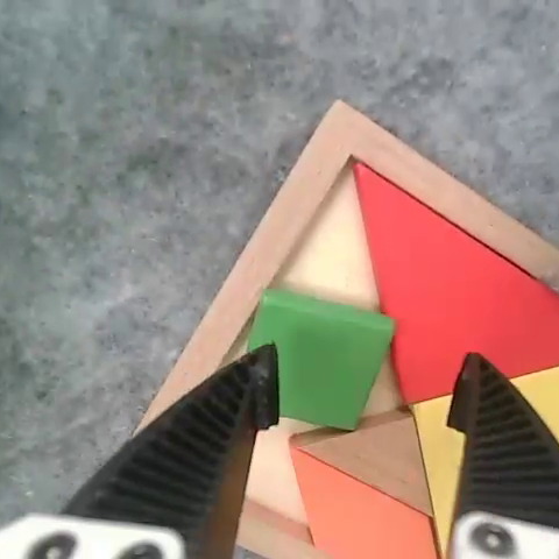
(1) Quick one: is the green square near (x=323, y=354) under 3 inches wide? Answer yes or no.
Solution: yes
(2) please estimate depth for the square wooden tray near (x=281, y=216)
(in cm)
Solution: 13.8 centimetres
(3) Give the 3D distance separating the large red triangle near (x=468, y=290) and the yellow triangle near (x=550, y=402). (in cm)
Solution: 4.3 centimetres
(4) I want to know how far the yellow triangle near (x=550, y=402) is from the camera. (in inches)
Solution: 6.1 inches
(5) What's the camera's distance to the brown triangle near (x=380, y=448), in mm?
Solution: 150 millimetres
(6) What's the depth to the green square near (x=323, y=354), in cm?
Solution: 14.0 centimetres
